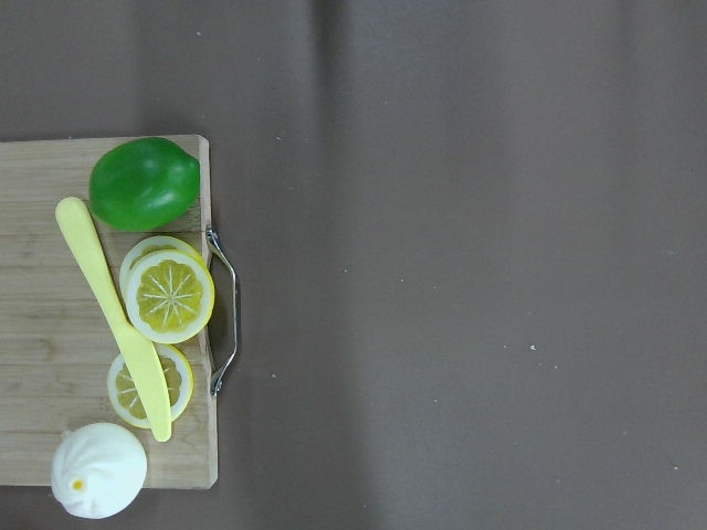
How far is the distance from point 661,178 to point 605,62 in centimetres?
8.4

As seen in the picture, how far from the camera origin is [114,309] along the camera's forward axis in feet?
1.102

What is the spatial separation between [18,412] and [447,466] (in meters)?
0.298

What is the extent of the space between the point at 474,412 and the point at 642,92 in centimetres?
23.9

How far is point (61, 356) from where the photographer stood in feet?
1.143

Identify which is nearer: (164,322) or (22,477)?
(164,322)

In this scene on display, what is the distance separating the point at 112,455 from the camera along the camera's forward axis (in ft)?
1.050

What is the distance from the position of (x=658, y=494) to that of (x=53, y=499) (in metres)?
0.420

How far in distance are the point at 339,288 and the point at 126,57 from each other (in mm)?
220

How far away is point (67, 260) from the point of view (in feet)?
1.137

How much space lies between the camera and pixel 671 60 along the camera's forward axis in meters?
0.332

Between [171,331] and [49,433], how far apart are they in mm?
122

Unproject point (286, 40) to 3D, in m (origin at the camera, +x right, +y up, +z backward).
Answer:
(-0.047, 0.153, -0.349)

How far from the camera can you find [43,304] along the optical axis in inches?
13.72

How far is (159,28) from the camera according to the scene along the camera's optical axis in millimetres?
355

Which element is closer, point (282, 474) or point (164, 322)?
point (164, 322)

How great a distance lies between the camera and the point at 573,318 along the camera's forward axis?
340mm

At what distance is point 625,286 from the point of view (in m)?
0.338

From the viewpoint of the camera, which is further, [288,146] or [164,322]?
[288,146]

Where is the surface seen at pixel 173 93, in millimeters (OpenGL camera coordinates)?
(-126, 118, -355)

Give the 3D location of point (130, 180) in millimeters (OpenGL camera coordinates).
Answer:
(-129, 48, -294)
